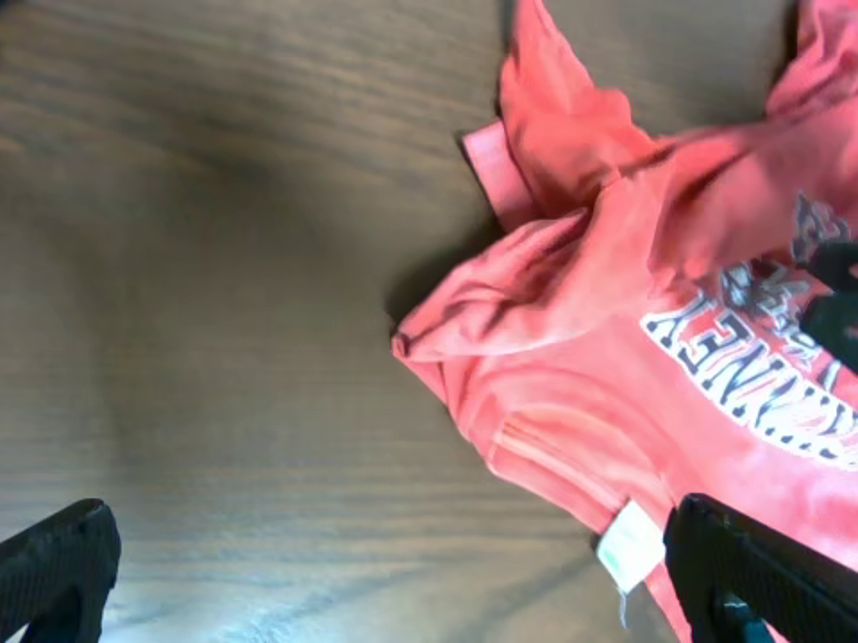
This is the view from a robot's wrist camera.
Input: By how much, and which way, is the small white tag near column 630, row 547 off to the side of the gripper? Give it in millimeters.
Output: Just about 124 mm right.
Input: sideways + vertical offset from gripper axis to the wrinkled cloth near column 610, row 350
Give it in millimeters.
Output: Move the gripper 119 mm right and 82 mm down.
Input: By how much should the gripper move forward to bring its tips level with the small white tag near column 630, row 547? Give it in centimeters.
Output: Still 14.9 cm.
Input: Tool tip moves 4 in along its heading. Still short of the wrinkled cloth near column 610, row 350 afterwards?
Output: yes
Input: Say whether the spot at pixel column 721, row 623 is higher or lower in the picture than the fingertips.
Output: The spot at pixel column 721, row 623 is lower in the picture.
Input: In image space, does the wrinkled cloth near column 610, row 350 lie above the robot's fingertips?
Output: Yes.
